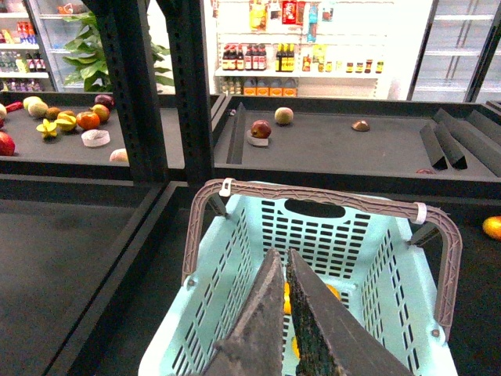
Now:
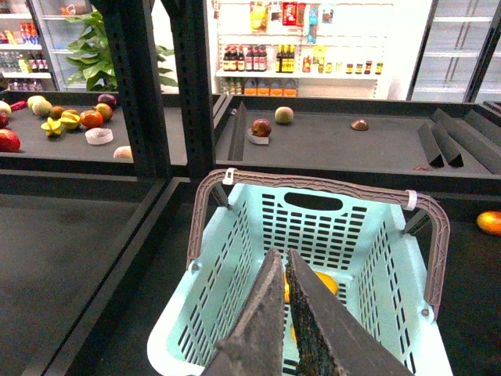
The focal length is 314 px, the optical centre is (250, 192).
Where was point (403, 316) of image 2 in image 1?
[411, 334]
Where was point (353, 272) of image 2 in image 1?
[356, 281]
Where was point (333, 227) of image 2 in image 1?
[335, 235]
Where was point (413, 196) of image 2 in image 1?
[423, 209]
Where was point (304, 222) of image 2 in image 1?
[305, 230]
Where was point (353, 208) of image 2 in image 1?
[356, 216]
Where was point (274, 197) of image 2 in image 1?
[274, 204]
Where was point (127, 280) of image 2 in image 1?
[121, 290]
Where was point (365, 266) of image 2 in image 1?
[369, 276]
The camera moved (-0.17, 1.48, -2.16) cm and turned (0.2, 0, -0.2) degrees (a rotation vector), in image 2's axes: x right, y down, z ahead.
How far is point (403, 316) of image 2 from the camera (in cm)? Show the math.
Same point in image 1: (411, 334)
Lens distortion: small
Corrected for the turn = (411, 334) rotated by (-0.2, 0, 0.2) degrees = (411, 336)
Parallax in y = 336 - 316 = 20 px
Pixels from centre = 336 - 192 = 144 px
Depth = (focal length · move down - pixels from centre · move ahead) / parallax = (314 · 1.48 - 144 · (-2.16)) / 20 = (464.72 - (-311.04)) / 20 = 775.76 / 20 = 38.8 cm
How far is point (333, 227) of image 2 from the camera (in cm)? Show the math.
Same point in image 1: (335, 235)
Lens distortion: small
Corrected for the turn = (335, 235) rotated by (-0.2, 0, 0.2) degrees = (335, 236)
Parallax in y = 236 - 227 = 9 px, too small to triangulate
Estimated depth ≈ 59.0 cm
